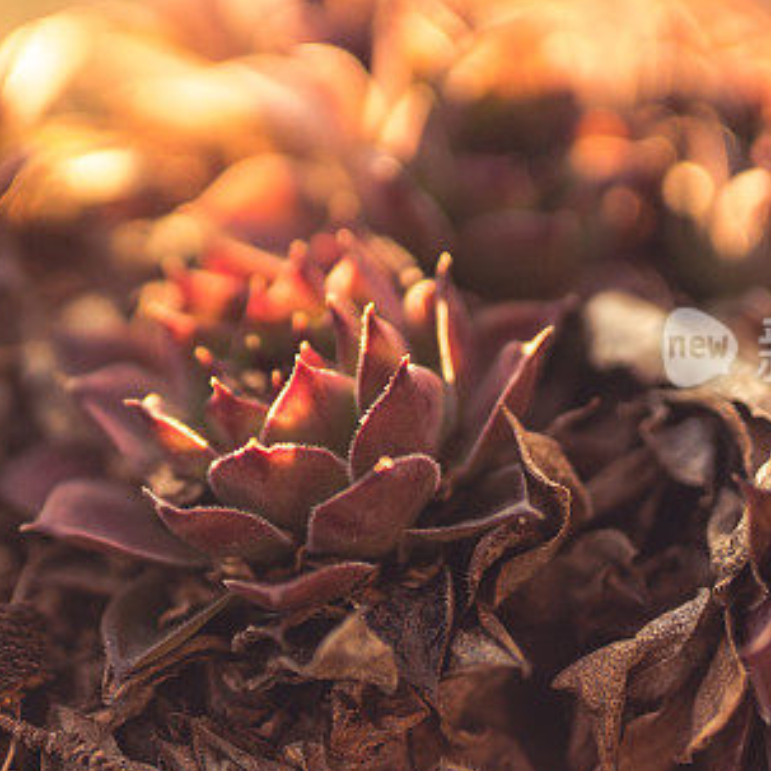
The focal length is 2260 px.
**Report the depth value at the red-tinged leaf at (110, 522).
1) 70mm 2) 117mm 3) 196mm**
3

